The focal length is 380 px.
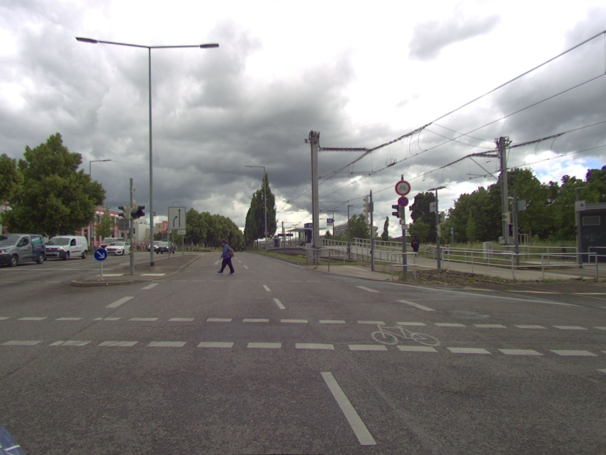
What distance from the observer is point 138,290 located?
10.7 m

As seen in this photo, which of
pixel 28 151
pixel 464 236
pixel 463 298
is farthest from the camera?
pixel 464 236

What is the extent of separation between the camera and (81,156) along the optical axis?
3954cm

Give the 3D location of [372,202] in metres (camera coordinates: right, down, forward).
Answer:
(3.44, -1.21, 19.13)

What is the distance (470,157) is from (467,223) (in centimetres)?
2807

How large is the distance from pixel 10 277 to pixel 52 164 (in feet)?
89.5

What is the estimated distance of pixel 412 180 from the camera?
1501 centimetres

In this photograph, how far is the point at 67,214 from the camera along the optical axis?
115ft

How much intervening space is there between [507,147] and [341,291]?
17.3m

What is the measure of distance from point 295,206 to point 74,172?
27.2 m

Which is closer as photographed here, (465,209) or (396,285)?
(396,285)

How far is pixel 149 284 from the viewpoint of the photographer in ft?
39.8

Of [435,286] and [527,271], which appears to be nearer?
[435,286]

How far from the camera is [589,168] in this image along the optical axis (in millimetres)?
44498

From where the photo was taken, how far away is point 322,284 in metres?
13.2

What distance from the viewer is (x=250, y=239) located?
7262cm

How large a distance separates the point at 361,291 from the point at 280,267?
34.7ft

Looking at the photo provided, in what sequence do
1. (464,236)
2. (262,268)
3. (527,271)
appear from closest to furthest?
(527,271), (262,268), (464,236)

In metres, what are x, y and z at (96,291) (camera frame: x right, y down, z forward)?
(-5.81, 1.75, 10.32)

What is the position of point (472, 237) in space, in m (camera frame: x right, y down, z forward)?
(20.47, 1.20, 47.10)

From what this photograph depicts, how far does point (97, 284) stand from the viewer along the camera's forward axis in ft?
37.4

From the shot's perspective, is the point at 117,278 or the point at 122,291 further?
the point at 117,278

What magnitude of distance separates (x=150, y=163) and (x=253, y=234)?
4322 cm
